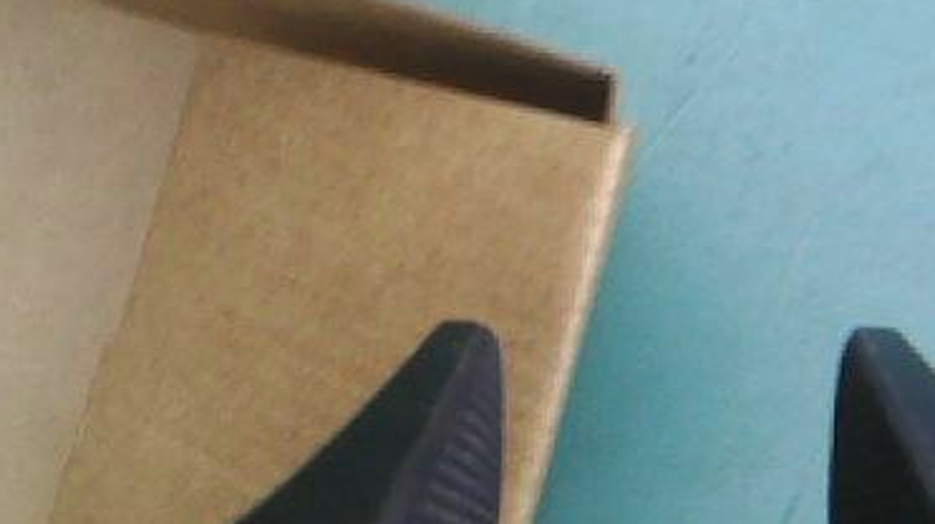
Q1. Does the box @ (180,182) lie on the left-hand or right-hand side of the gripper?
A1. The box @ (180,182)? left.

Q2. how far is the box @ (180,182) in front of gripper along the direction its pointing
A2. 6in ahead.

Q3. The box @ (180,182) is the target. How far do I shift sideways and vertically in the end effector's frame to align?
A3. It's 4in left and 2in down.

